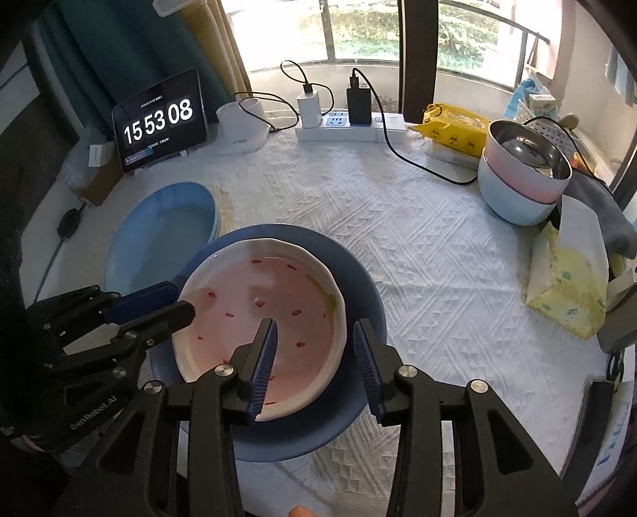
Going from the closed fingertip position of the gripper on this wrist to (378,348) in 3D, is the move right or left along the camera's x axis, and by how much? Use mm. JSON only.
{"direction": "right", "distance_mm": 25}

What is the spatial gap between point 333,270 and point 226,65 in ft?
1.466

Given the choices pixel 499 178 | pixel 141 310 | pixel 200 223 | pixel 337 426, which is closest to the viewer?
pixel 337 426

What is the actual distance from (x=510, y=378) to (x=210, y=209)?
0.382 meters

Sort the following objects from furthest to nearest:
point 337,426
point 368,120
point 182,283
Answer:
1. point 368,120
2. point 182,283
3. point 337,426

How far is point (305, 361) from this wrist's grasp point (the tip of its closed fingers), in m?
0.058

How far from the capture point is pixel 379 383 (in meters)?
0.074

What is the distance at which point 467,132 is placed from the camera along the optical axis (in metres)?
0.266

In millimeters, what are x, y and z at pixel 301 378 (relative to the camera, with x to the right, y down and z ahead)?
(-10, 84, 158)

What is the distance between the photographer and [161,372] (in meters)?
0.136

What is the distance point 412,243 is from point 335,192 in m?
0.120

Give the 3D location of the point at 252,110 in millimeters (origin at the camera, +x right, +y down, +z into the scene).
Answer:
(-112, -265, 368)

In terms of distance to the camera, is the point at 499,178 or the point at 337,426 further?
the point at 499,178

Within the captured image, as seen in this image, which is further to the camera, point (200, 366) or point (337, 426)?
point (200, 366)

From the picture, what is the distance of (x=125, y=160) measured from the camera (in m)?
0.407

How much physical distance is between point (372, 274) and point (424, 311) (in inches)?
2.50

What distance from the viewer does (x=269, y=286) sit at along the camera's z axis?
0.612ft

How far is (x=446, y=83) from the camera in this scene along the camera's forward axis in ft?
3.927

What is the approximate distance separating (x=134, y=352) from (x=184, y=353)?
48mm

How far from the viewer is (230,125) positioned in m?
0.386

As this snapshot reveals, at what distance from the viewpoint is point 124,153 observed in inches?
15.71

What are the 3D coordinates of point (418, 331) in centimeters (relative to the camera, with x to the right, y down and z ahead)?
(9.3, 6.5, 20.2)

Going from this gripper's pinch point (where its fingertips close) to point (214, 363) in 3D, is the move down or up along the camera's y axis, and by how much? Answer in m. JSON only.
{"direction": "down", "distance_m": 0.040}

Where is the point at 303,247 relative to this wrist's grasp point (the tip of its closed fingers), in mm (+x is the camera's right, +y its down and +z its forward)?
(-9, -45, 42)

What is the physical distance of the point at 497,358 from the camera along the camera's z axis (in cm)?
16.9

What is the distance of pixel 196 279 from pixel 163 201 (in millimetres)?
232

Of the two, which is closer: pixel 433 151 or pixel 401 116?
pixel 433 151
